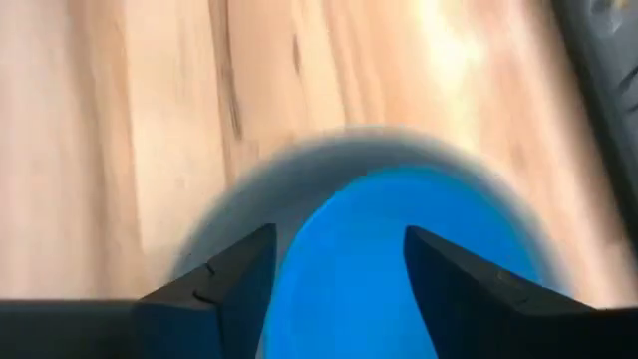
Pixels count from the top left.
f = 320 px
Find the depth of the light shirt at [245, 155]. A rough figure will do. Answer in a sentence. No light shirt in view, so I can't say.
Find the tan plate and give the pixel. I don't see any tan plate in this image.
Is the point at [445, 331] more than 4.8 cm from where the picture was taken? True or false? True.
